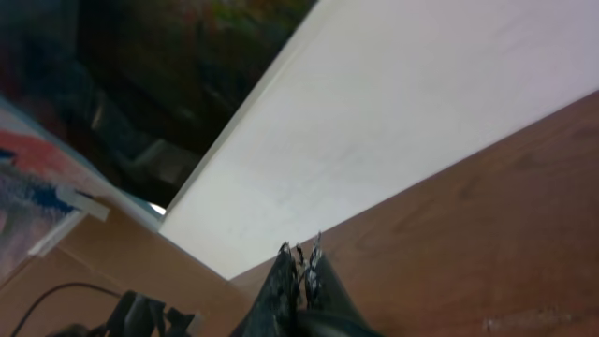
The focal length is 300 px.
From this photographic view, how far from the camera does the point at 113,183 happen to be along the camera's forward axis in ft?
3.944

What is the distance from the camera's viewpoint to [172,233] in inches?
46.25

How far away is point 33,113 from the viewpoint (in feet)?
3.820

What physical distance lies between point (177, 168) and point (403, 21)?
91.8 centimetres

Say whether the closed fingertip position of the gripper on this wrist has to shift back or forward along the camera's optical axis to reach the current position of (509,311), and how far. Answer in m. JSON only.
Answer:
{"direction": "forward", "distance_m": 0.225}

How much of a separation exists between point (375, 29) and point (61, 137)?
4.151 ft

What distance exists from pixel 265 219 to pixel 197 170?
24.3cm

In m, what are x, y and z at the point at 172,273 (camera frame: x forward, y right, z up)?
(1.164, -0.477, -0.412)

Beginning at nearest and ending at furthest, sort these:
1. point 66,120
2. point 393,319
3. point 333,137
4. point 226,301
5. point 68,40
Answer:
point 393,319
point 333,137
point 226,301
point 66,120
point 68,40

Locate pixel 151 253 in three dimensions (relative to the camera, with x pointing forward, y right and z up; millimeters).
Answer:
(1156, -556, -331)

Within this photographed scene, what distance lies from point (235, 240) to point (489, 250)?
2.639ft

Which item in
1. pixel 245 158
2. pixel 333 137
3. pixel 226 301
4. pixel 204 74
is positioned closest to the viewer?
pixel 333 137

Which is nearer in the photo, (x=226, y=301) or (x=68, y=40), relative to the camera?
(x=226, y=301)

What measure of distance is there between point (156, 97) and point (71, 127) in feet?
1.325

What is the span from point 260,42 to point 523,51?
2026mm

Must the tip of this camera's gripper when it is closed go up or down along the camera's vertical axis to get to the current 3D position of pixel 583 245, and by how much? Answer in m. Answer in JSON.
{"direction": "down", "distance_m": 0.045}

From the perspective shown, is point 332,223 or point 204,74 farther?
point 204,74

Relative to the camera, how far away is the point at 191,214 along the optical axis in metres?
1.030

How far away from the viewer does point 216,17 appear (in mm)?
2070

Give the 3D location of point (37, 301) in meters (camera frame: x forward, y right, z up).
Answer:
(0.918, -0.788, -0.412)

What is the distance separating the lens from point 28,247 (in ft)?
3.171

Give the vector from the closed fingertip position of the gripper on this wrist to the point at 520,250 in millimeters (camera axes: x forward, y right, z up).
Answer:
(260, 265, -64)

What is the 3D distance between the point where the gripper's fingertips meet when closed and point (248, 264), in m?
1.081

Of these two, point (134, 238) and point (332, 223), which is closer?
point (332, 223)

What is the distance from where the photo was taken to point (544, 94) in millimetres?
445

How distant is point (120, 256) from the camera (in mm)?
1094

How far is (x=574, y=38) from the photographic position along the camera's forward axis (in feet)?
1.295
